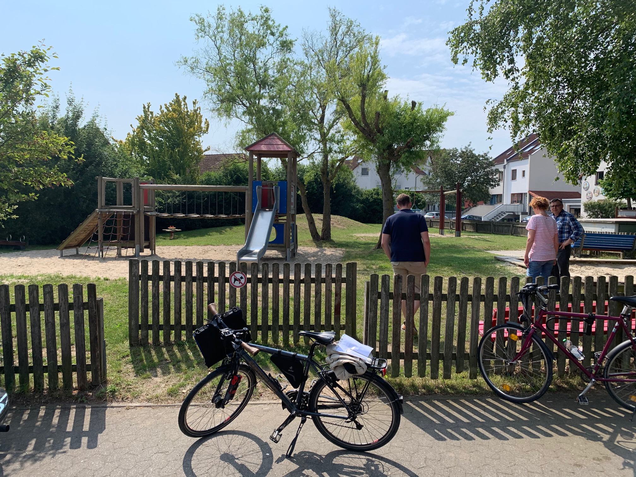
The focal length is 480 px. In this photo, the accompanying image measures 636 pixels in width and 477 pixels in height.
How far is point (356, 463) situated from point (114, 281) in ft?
28.5

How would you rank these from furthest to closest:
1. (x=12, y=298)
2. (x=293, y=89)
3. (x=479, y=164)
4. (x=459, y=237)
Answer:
(x=479, y=164) > (x=459, y=237) > (x=293, y=89) > (x=12, y=298)

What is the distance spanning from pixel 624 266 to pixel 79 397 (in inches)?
584

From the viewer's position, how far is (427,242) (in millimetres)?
5973

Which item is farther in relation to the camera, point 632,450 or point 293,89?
point 293,89

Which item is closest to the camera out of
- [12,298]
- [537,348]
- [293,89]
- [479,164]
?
[537,348]

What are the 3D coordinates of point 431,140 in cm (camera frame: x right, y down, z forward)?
(439, -378, 1866)

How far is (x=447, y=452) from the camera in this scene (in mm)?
3547

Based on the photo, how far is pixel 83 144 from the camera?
21406 millimetres

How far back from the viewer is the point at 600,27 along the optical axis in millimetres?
6902

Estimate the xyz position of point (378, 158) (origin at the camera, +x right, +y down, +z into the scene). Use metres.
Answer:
(2.32, -3.05, 18.45)

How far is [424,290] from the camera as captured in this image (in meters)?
4.83

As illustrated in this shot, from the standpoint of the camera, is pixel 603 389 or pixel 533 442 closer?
pixel 533 442

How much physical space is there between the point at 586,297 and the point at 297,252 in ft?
48.6

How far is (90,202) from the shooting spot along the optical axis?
73.0 feet

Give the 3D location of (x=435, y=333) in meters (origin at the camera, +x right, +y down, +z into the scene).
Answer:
(1.18, 0.96, 4.86)

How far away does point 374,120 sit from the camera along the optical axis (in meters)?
19.2

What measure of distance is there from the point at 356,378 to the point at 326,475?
71 cm

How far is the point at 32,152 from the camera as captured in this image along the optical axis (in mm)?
5621

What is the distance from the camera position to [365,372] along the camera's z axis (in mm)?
3531

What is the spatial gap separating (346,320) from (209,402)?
2166 mm

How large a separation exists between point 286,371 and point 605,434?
8.44 feet
